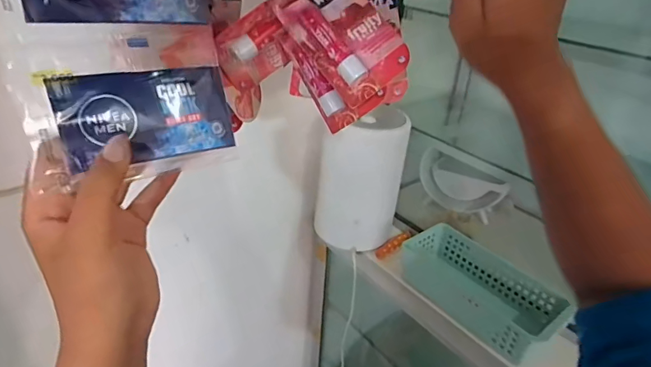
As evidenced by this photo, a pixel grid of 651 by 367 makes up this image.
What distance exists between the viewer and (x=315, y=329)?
116.0 cm

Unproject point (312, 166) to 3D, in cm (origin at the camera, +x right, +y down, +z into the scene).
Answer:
(-3.0, -3.8, 92.8)

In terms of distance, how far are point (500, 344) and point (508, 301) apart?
0.119 meters

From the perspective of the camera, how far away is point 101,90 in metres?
0.260

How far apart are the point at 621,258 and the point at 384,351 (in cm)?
118.8

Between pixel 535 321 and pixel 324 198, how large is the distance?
0.458 m

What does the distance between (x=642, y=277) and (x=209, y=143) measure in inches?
14.18

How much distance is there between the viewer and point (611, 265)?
1.151 ft

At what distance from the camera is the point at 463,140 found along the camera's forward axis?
3.771ft

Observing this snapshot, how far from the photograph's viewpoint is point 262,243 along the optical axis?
990 mm

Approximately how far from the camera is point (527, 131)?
0.341m

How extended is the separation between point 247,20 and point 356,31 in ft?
0.312

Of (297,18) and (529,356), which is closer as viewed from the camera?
(297,18)

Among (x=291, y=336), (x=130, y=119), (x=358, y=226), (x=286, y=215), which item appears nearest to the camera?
(x=130, y=119)

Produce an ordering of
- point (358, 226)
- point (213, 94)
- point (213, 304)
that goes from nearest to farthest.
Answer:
point (213, 94) < point (358, 226) < point (213, 304)

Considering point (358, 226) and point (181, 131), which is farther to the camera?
point (358, 226)

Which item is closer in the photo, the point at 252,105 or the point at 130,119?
the point at 130,119

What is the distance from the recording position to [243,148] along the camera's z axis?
85.4cm

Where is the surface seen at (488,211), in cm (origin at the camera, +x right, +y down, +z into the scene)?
(39.5, 6.8, 101.4)

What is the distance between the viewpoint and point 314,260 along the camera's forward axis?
106.2 cm

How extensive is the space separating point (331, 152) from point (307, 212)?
229 mm

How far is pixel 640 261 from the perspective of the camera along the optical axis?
1.105 feet

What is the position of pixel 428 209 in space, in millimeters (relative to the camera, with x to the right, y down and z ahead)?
(259, 66, 1053)
